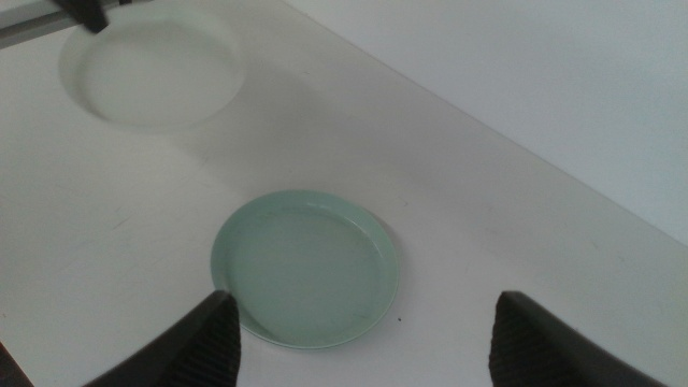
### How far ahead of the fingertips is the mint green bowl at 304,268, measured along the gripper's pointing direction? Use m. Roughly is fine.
0.34m

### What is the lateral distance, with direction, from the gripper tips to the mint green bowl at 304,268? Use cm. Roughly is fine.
5cm to the left

